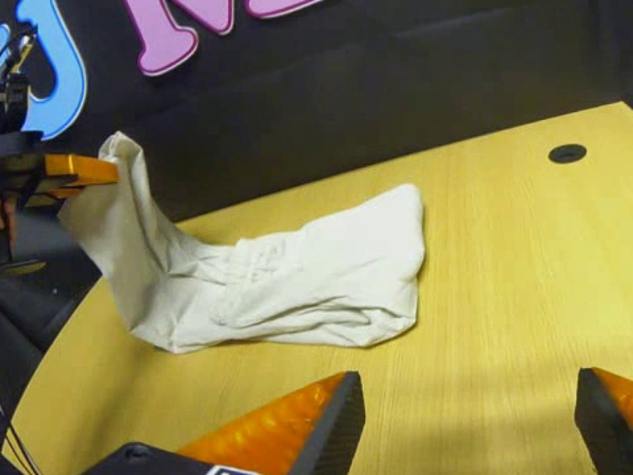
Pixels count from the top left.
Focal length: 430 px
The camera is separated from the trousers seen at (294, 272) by 53.1 cm.
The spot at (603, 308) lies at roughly 29.6 cm from the camera.
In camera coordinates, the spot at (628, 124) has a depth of 47.3 cm.
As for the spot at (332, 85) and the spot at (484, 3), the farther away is the spot at (332, 85).
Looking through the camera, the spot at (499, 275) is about 40.0 cm away.
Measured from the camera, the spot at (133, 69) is 63.1 cm away.
